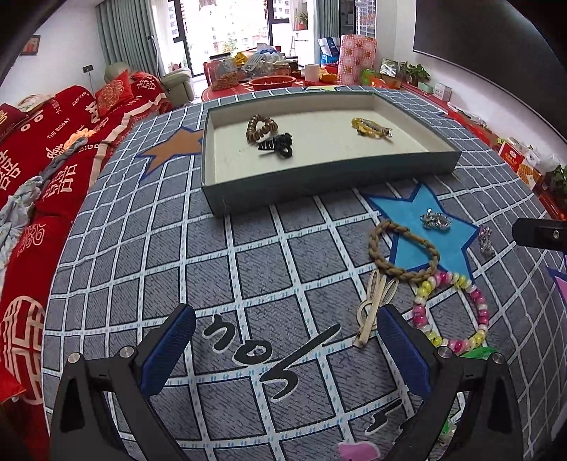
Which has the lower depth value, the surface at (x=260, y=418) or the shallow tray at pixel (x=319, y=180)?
That's the surface at (x=260, y=418).
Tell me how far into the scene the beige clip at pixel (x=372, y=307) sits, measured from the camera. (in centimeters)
It's roughly 12.5 centimeters from the lens.
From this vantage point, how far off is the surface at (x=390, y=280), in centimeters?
13.7 centimeters from the camera.
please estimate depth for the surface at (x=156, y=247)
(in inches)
I'd estimate 6.5 inches.
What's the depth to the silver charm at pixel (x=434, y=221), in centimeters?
It's about 16.2 centimeters away.
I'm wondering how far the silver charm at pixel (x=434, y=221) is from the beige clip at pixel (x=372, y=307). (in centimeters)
Roughly 10.5 centimeters.
